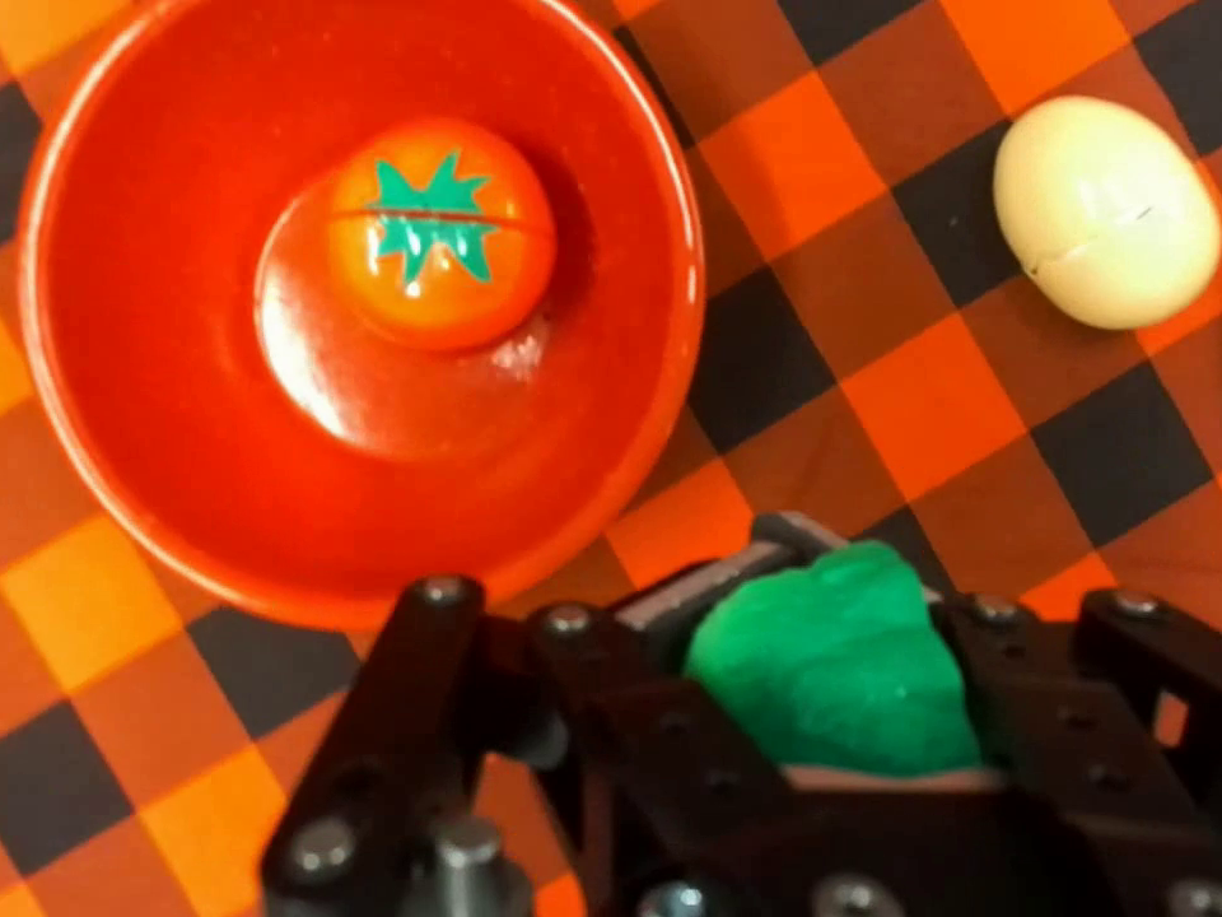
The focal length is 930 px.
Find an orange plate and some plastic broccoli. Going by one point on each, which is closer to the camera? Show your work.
Orange plate: pixel (152, 419), depth: about 24.2 cm
Plastic broccoli: pixel (840, 670), depth: about 10.8 cm
Comparison: 10.8 < 24.2
Closer: plastic broccoli
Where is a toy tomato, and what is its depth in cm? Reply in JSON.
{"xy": [443, 287], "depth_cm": 23.0}
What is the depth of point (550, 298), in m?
0.266
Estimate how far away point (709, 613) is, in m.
0.136
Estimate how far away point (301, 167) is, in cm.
26.6
